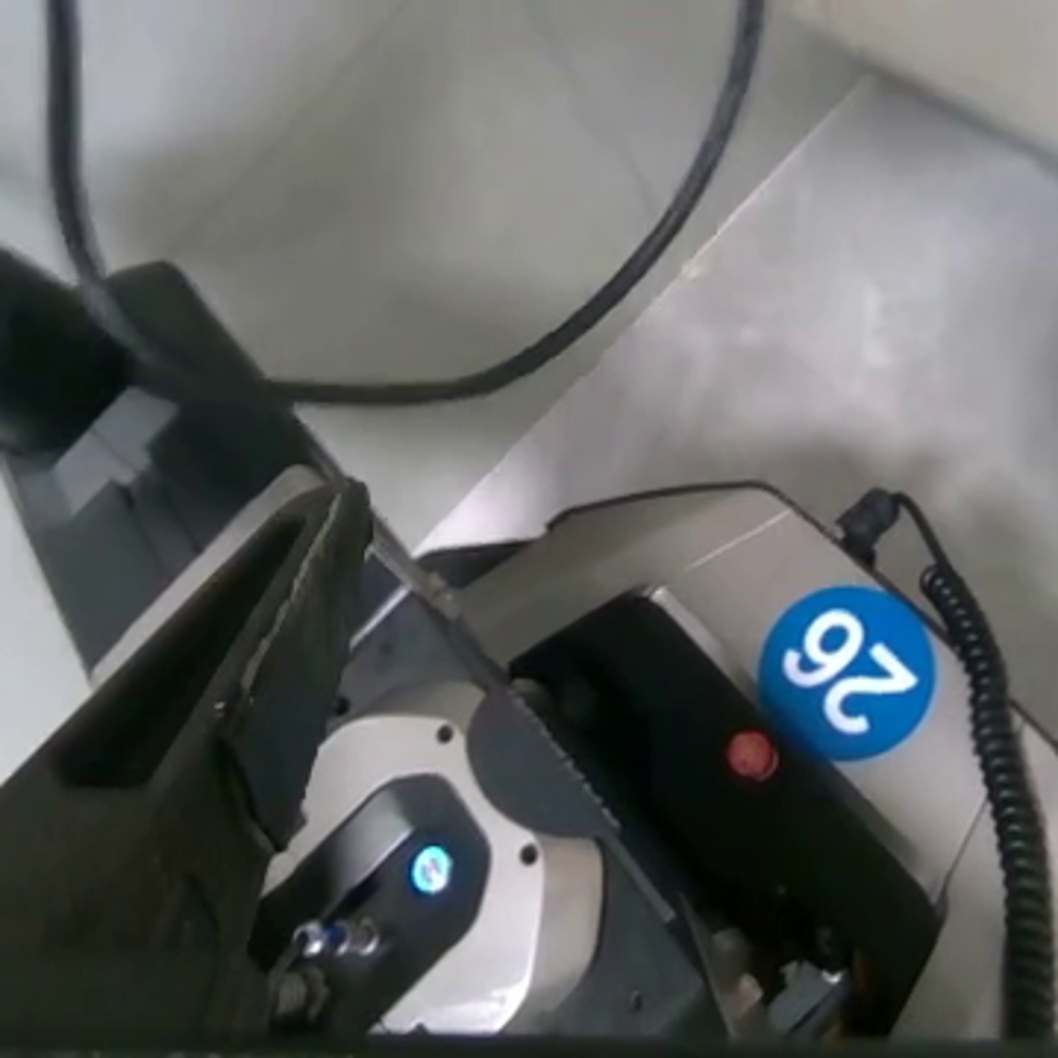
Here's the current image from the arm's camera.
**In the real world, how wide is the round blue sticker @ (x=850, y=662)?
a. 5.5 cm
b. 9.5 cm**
b.

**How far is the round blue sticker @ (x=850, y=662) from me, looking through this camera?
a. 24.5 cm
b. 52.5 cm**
b.

